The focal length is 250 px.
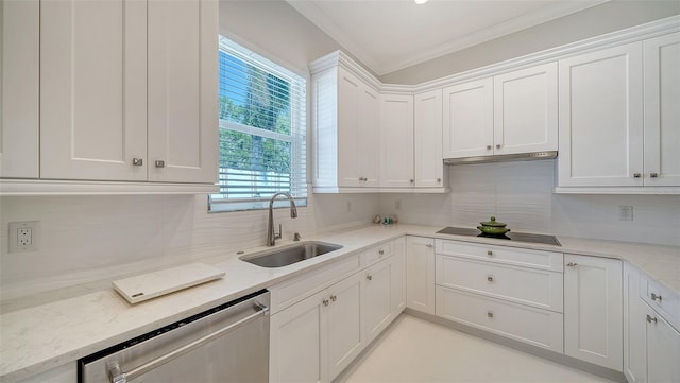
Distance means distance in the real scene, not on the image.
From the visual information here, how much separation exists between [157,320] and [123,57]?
3.37ft

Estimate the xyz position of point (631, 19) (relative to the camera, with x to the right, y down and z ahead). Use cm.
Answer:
(248, -146, 214)

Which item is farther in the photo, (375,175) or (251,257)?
(375,175)

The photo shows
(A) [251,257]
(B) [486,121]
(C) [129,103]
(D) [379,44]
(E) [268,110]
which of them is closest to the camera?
(C) [129,103]

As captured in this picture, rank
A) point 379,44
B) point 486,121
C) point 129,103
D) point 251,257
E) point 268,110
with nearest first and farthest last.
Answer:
point 129,103 < point 251,257 < point 268,110 < point 486,121 < point 379,44

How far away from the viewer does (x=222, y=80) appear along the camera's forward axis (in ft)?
5.77

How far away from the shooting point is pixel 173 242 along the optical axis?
145 centimetres

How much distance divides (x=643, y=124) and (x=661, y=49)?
536 millimetres

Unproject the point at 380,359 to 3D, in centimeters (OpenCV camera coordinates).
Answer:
(33, 135, 202)

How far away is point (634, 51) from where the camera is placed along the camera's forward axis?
1.88 meters

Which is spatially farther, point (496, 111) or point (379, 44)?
point (379, 44)

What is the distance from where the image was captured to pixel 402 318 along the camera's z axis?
2.64 metres

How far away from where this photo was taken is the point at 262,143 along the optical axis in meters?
2.04

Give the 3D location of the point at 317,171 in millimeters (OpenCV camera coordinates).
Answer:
(-218, -192, 2396)

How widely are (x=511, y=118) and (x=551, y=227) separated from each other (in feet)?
3.69

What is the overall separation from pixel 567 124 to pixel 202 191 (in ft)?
9.19

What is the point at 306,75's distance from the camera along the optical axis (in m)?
2.38

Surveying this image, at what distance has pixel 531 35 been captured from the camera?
2545mm

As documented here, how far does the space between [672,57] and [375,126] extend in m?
2.20

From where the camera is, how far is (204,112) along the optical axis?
4.26ft

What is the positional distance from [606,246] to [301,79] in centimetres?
286

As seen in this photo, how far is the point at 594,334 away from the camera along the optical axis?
1.84m

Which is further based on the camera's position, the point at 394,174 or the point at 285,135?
the point at 394,174
